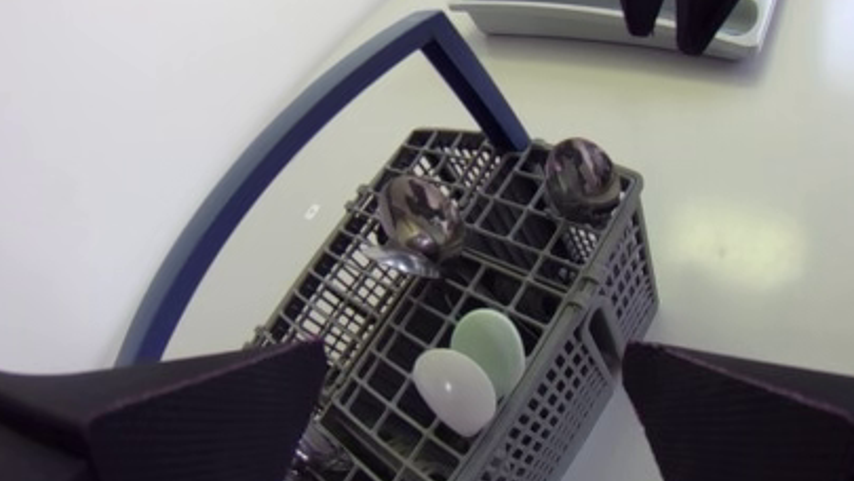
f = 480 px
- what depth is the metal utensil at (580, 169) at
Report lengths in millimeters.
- That's 195mm.
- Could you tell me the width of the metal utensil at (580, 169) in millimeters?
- Approximately 31mm.
